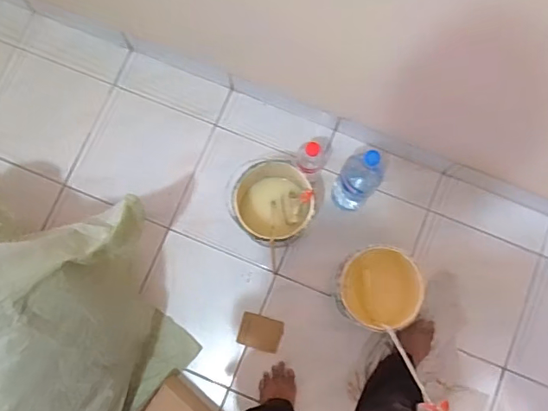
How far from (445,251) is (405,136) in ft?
1.084

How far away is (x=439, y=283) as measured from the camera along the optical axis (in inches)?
50.87

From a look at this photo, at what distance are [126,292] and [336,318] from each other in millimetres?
563

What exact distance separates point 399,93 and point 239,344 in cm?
80.0

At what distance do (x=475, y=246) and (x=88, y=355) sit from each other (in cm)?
98.2

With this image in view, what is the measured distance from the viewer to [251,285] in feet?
4.260

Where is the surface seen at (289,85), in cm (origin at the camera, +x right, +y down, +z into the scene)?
(4.2, -33.5, 135.2)

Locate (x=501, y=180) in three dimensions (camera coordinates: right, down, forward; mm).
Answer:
(630, -70, 1335)

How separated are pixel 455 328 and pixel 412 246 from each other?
241 millimetres

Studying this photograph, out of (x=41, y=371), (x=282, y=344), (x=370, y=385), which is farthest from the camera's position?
(x=282, y=344)

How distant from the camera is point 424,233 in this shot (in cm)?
129.5

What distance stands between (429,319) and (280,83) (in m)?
0.754

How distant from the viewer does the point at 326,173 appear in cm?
134.8

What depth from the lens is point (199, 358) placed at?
1283mm

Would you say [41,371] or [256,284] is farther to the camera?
[256,284]

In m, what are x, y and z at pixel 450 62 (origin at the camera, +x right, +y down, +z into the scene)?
(0.468, -0.379, 1.279)

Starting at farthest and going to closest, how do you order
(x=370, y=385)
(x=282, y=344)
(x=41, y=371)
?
1. (x=282, y=344)
2. (x=370, y=385)
3. (x=41, y=371)

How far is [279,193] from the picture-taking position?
4.221ft

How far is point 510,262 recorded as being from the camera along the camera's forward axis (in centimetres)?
130.0

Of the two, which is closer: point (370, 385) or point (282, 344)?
point (370, 385)

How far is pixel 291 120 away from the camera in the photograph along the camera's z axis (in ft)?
4.519

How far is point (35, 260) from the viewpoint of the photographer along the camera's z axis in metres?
0.734

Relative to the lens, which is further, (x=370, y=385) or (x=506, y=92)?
(x=506, y=92)
